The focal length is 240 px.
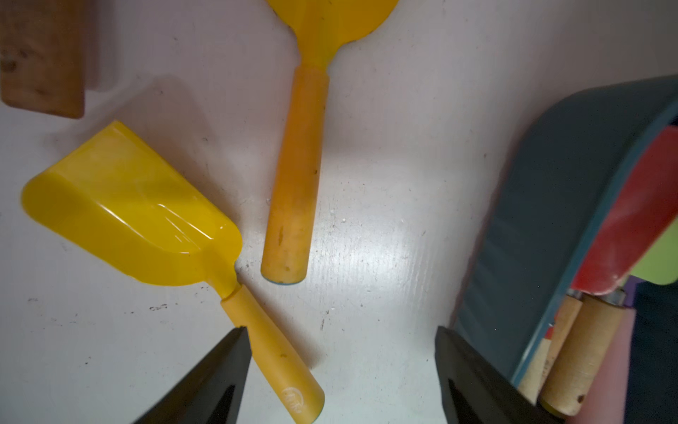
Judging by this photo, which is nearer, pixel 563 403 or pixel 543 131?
pixel 543 131

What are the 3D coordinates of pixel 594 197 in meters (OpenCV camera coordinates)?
(0.100, -0.004, 0.093)

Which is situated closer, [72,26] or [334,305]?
[72,26]

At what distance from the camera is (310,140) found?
0.12m

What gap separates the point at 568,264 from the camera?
0.328 feet

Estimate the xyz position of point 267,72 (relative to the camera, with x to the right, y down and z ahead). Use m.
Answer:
(-0.037, -0.065, 0.121)

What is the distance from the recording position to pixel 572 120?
11.2 cm

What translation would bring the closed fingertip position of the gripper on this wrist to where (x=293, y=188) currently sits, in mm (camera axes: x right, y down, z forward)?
(-23, -60, 23)

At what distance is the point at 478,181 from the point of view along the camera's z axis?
0.492 ft

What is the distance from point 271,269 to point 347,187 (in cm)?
6.2

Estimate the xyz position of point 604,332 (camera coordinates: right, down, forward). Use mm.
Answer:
(164, 72, 147)

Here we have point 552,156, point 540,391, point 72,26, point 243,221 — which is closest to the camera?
point 72,26

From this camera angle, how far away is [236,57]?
11.7cm

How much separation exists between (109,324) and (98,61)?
0.15m

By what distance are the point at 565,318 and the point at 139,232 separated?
0.842 feet

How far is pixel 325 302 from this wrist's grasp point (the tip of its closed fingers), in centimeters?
7.9

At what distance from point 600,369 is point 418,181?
0.550ft

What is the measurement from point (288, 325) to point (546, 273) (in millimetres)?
159

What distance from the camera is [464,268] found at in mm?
173

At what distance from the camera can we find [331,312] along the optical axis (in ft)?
0.58

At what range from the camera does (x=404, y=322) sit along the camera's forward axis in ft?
0.61

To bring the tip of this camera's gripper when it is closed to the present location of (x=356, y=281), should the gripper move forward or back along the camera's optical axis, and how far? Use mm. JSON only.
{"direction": "forward", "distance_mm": 73}

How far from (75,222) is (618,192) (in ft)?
0.76

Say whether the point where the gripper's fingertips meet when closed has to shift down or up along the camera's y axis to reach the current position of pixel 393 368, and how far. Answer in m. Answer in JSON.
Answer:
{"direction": "down", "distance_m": 0.077}

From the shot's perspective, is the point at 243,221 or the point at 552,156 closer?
the point at 552,156

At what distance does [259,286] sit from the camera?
0.537ft

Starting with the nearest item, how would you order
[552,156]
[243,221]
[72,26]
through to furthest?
[72,26] → [552,156] → [243,221]
